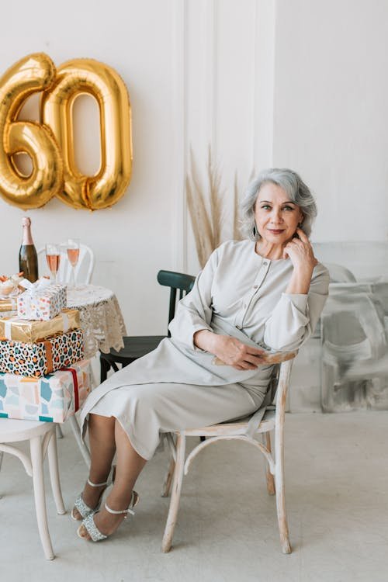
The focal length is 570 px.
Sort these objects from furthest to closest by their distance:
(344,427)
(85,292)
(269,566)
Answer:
(344,427) → (85,292) → (269,566)

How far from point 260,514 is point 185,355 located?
0.70 metres

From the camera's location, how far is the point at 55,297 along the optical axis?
6.25ft

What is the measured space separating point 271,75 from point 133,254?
126cm

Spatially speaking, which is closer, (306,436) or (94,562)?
(94,562)

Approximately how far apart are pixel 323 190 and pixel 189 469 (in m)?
1.64

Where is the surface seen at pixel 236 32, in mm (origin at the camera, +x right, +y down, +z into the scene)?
(236, -1445, 3168)

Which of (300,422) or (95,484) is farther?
(300,422)

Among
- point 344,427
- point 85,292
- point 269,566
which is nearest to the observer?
point 269,566

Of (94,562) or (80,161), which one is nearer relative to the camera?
(94,562)

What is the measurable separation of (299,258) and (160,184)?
62.0 inches

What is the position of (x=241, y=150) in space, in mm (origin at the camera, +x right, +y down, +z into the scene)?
(275, -806, 3266)

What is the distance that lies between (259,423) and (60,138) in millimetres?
1997

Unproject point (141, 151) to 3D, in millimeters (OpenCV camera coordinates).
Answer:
(-301, -801, 3266)

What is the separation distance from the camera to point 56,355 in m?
1.88

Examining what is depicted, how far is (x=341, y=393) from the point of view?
3207mm

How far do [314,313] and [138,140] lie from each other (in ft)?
5.75

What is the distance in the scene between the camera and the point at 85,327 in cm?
227

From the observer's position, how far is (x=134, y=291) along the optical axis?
3.39m

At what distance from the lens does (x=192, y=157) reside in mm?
3250

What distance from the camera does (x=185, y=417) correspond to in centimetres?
188

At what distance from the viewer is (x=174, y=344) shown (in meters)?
2.13

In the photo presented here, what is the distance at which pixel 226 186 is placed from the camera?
3.30 m
